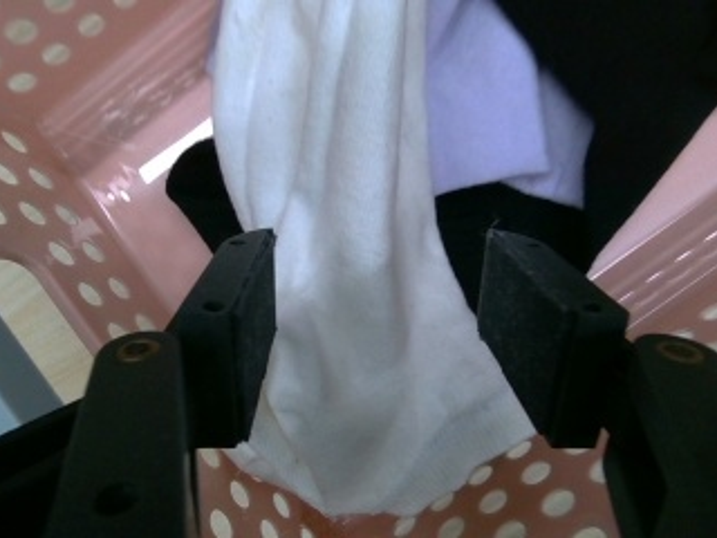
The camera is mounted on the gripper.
Which is nearer to us in this shot, the spot at pixel x=559, y=346 or the spot at pixel x=28, y=200? the spot at pixel x=559, y=346
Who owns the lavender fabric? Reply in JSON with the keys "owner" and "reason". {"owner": null, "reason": "The photo can't show who owns it."}
How far off is the spot at pixel x=200, y=133 from whoever took this picture? 18 centimetres
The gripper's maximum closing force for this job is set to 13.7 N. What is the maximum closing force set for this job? The maximum closing force is set to 13.7 N.
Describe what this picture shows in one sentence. A black two-fingered gripper is positioned around a white cloth in a pink basket with holes in its sides, with black and lavender fabric also inside.
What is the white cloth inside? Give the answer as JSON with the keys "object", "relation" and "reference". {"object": "white cloth", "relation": "in", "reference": "pink basket"}
Please tell me the depth of the white cloth @ x=355, y=279 as seen from the camera. 13 centimetres
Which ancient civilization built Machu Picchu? The Inca
Who is nearer to the camera, the basket wall @ x=7, y=169 or the spot at pixel x=222, y=373? the spot at pixel x=222, y=373
